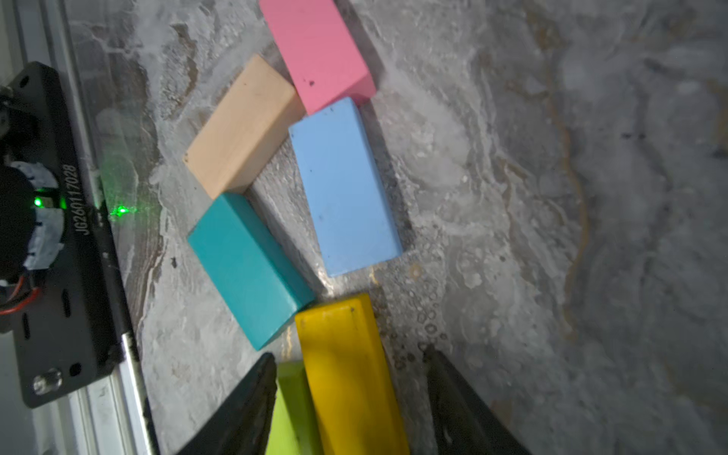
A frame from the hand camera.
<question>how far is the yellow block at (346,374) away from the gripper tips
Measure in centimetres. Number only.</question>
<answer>0.6</answer>
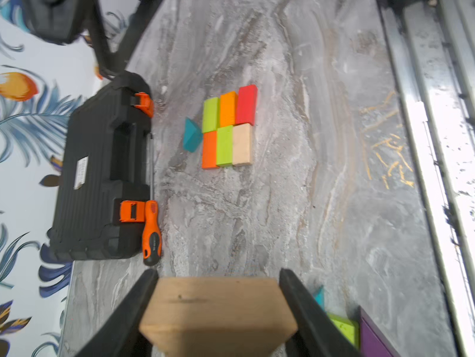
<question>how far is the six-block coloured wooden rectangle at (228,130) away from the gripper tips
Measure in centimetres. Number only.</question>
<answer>25.5</answer>
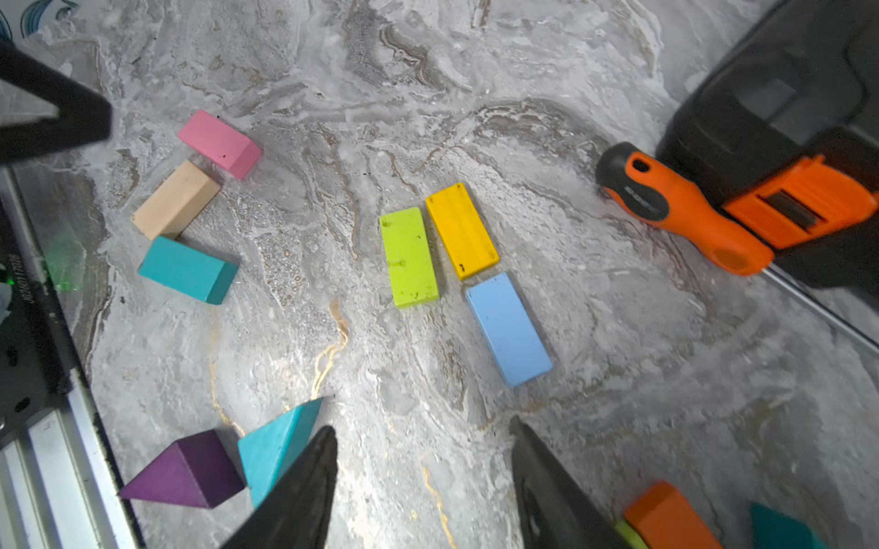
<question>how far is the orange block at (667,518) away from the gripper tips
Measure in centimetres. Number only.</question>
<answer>15.5</answer>
